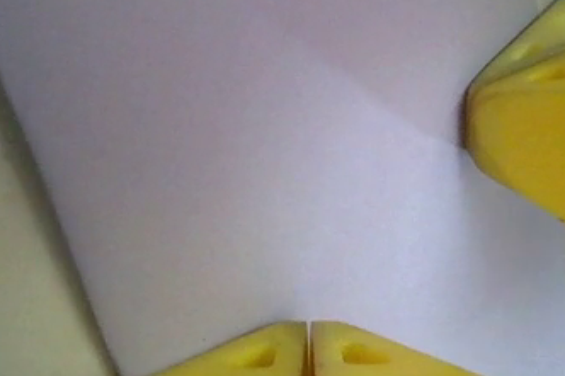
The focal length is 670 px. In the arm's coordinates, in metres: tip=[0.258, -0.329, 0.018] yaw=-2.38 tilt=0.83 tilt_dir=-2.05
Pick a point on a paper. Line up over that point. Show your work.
Paper: at (261, 39)
Going straight down, the gripper lands at: (293, 348)
Error right in the picture ≈ -0.006 m
Error up in the picture ≈ 0.044 m
Picture right, in the arm's axes = (cos(yaw), sin(yaw)) = (cos(-2.38), sin(-2.38)) = (-0.724, -0.690)
Picture up, in the arm's axes = (-sin(yaw), cos(yaw)) = (0.690, -0.724)
Move = error right × picture right + error up × picture up = -0.006 × (-0.724, -0.690) + 0.044 × (0.690, -0.724) = (0.035, -0.028) m
Goal = tip + move = (0.258, -0.329) + (0.035, -0.028) = (0.293, -0.357) m
Distance to move = √(0.035² + (-0.028)²) = 0.045 m
Lined up before the move (within 0.02 m)? 0.045 ≥ 0.02, so no
